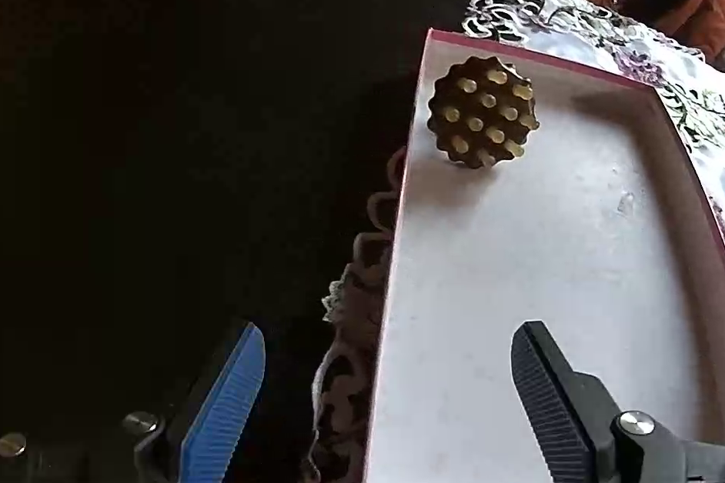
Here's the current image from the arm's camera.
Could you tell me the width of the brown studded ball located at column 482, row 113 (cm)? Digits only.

6.2

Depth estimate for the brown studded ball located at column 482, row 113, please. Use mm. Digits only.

250

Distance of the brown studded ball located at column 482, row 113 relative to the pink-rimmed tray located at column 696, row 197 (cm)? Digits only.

15.3

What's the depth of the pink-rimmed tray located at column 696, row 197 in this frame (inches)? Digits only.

10.1

